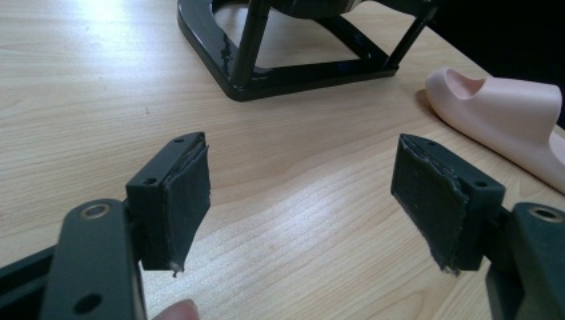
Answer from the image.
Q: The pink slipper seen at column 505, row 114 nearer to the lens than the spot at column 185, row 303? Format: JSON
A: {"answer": false}
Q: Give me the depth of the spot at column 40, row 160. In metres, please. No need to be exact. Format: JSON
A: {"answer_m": 0.17}
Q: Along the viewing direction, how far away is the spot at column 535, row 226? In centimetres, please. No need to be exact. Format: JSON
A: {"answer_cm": 6}
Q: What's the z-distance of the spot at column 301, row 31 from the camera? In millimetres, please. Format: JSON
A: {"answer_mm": 398}
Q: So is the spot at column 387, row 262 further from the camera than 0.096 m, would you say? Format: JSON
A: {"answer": true}
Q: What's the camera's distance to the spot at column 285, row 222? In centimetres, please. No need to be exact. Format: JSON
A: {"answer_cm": 20}
